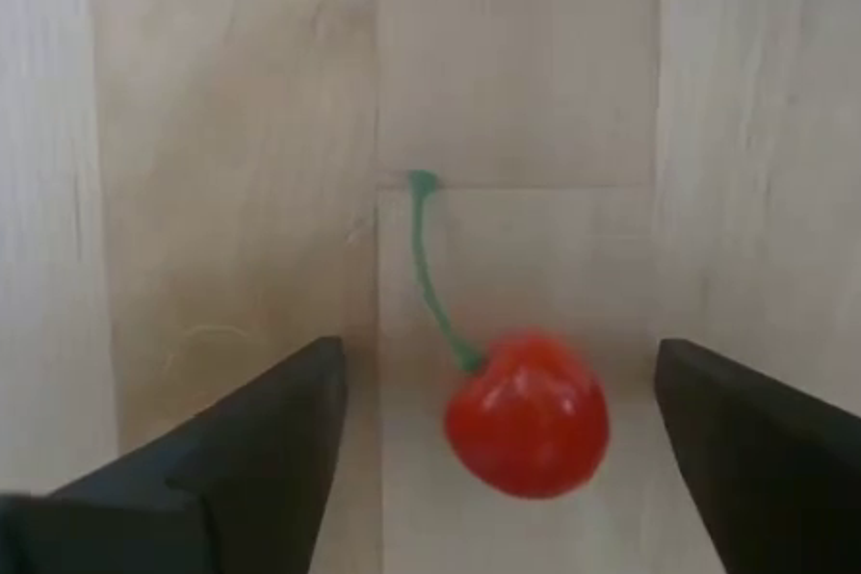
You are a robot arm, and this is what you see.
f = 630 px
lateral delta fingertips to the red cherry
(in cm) right 0.4 cm
